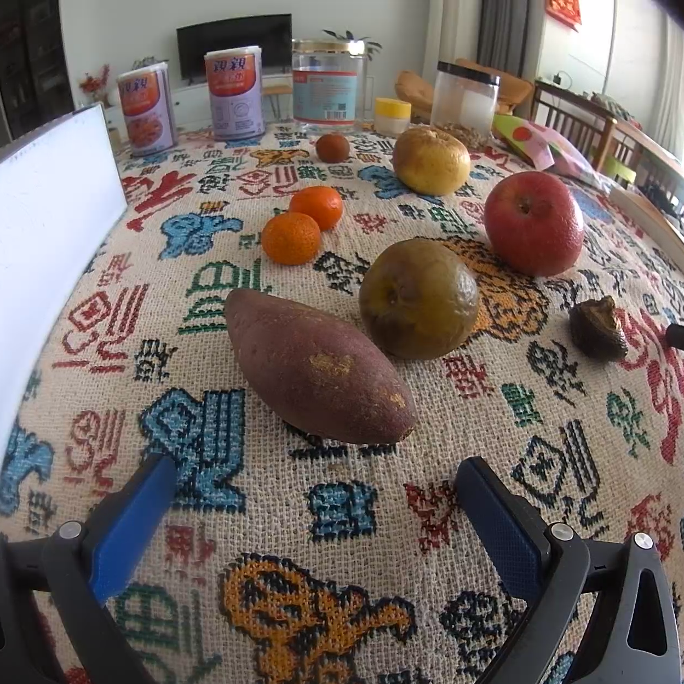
**Question:** Leaving out the nearer of the red apple at x=532, y=218 and the reddish-brown sweet potato at x=307, y=362 to the camera, is the reddish-brown sweet potato at x=307, y=362 the one left?
[A] yes
[B] no
**Answer:** B

**Question:** If you covered the right half of this photo with your hand, would most of the red apple at x=532, y=218 still be visible?
[A] yes
[B] no
**Answer:** B

**Question:** In a left-right flipped copy of this picture, which side would the red apple at x=532, y=218 be on relative to the reddish-brown sweet potato at x=307, y=362, left or right?
[A] left
[B] right
**Answer:** A

**Question:** Were the photo printed and hung upside down on a wall, which of the red apple at x=532, y=218 or the reddish-brown sweet potato at x=307, y=362 would be seen nearer the floor?
[A] the reddish-brown sweet potato
[B] the red apple
**Answer:** B

**Question:** If the red apple at x=532, y=218 is ranked as less distant from the camera than the reddish-brown sweet potato at x=307, y=362, is that ranking correct or wrong?
[A] correct
[B] wrong
**Answer:** B

**Question:** From the camera's view, is the claim 'the reddish-brown sweet potato at x=307, y=362 is not left of the dark round fruit at x=420, y=295' mistaken?
[A] no
[B] yes
**Answer:** B

